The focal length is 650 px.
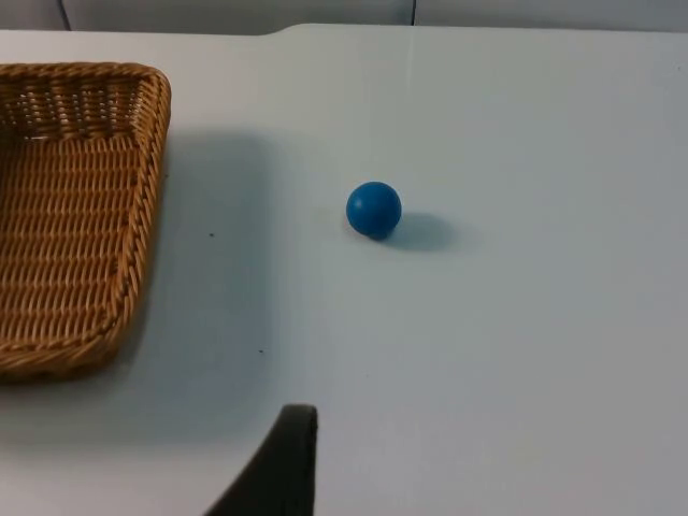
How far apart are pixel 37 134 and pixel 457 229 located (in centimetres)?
37.7

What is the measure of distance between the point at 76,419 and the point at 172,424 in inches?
2.39

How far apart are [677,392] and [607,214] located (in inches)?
6.73

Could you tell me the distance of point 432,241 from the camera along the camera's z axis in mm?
530

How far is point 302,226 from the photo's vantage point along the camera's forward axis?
0.538m

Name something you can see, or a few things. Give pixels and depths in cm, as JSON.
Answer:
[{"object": "ball", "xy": [373, 209], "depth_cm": 50.1}]

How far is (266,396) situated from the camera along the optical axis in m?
0.434

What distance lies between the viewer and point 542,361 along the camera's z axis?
1.498 feet

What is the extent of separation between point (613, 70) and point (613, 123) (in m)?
0.093

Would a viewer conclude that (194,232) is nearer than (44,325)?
No

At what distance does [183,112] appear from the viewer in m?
0.633

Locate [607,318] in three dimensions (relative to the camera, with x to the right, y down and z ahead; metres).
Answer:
(0.193, 0.031, 0.482)

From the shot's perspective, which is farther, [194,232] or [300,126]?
[300,126]

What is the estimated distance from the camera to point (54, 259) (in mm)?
495

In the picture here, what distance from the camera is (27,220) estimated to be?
20.51 inches

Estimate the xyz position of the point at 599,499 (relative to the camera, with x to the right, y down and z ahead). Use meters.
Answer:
(0.153, 0.133, 0.394)

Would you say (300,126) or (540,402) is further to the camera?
(300,126)

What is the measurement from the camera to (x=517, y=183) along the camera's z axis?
0.577m
